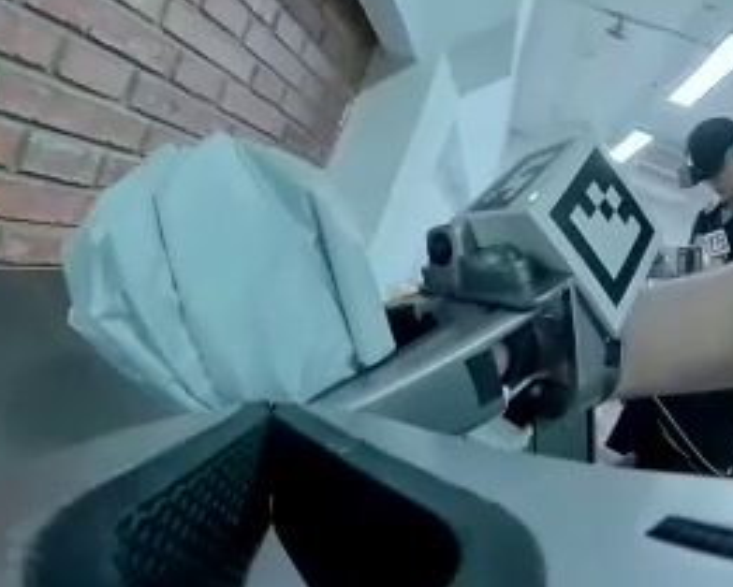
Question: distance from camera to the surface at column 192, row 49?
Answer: 51.1 cm

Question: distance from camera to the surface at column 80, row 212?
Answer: 46.9 cm

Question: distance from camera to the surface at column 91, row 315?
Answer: 11.4 cm

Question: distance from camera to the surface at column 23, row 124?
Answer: 33.9 cm

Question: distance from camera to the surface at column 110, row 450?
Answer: 7.5 cm

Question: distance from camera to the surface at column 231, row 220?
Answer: 13.3 cm

